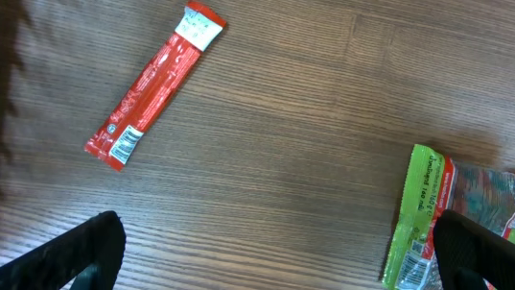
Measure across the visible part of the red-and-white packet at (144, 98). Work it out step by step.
Physical size ≈ 15.2 cm
Endpoints: (101, 159), (209, 9)
Apparent size = √((209 - 101)² + (159 - 9)²) = 185 px
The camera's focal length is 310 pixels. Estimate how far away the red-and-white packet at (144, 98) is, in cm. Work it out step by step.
Distance = focal length · physical size / apparent size = 310 · 15.2 / 185 = 25.5 cm
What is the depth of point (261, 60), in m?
0.266
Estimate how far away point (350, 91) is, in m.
0.278
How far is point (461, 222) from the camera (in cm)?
8.3
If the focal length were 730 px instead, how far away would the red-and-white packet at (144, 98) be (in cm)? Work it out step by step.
Distance = focal length · physical size / apparent size = 730 · 15.2 / 185 = 60.0 cm
